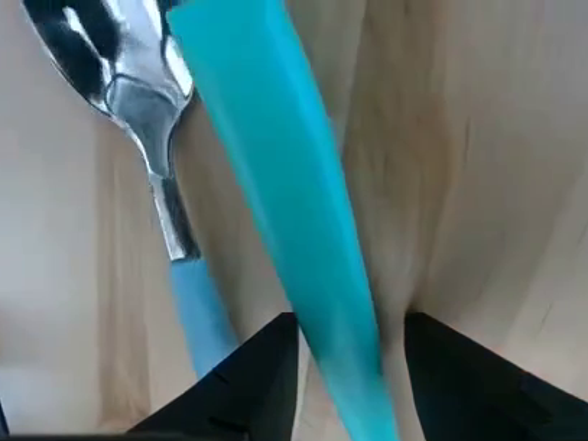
**If a level laser beam moves downward across the image from its top, which of the teal-handled utensil located at [292, 203] or the silver spoon located at [127, 80] does it cross first?**
the silver spoon

**Turn the photo upside down with a half-turn. Is the silver spoon located at [127, 80] then to the right or left of the teal-handled utensil located at [292, 203]?**
right

**Imagine a barrier running down the right edge of the frame. Which would be nearer to it sideways, the silver spoon located at [127, 80] or the teal-handled utensil located at [292, 203]?**
the teal-handled utensil

